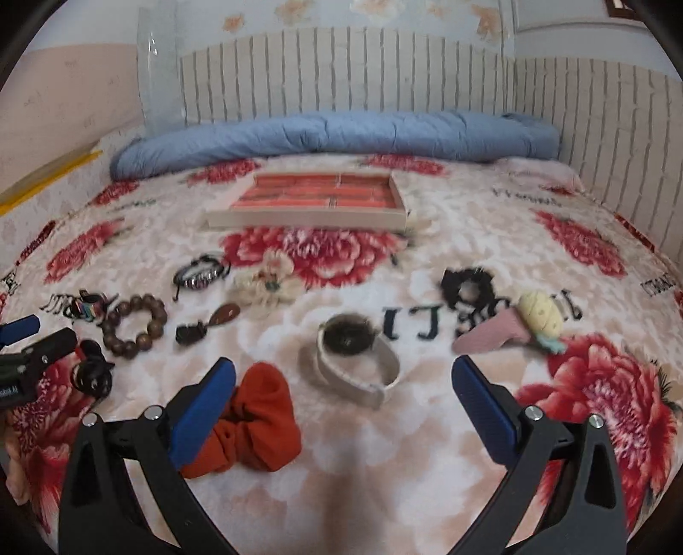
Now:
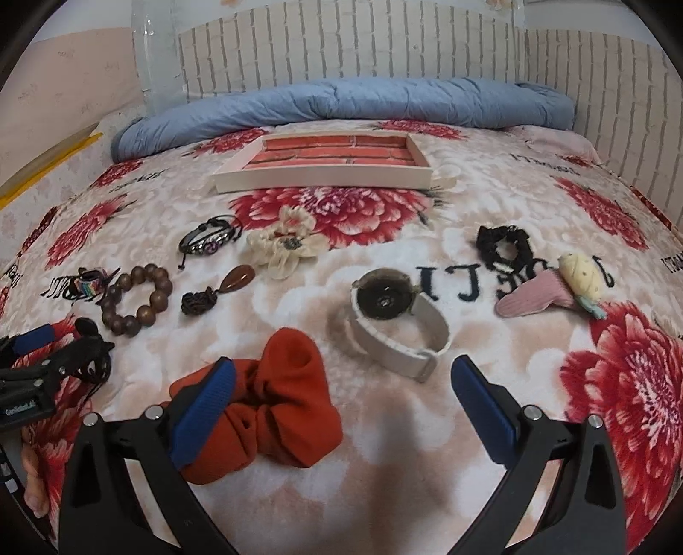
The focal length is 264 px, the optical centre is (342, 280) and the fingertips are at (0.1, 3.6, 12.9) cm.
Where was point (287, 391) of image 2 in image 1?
[260, 411]
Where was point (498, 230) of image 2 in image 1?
[462, 273]
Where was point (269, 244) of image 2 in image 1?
[252, 286]
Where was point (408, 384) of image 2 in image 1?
[362, 411]
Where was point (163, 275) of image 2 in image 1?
[159, 306]
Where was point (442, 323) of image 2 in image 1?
[394, 362]
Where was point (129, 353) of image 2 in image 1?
[128, 373]
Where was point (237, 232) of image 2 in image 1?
[225, 269]
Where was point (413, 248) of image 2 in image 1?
[381, 290]
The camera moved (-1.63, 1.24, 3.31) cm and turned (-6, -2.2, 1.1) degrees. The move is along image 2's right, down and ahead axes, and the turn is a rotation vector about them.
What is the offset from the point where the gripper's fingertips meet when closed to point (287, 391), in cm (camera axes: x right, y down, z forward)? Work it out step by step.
Same point in image 1: (260, 411)
Lens distortion: too large to triangulate
Depth by eye ≈ 10.7 cm
Right of the camera ≈ -2.4 cm
Down from the camera ≈ 4.9 cm
From the fingertips = (right, down, depth) − fingertips = (-2.4, 4.9, 10.7) − (0.1, 3.6, 12.9) = (-2.5, 1.3, -2.2) cm
Between the fingers? maybe
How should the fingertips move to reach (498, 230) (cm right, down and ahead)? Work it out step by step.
Same point in image 1: (462, 273)
Lens distortion: too large to triangulate
Depth by eye ≈ 25.0 cm
Right of the camera ≈ 17.2 cm
Down from the camera ≈ -5.5 cm
From the fingertips = (right, down, depth) − fingertips = (17.2, -5.5, 25.0) − (0.1, 3.6, 12.9) = (17.1, -9.1, 12.1) cm
Between the fingers? no
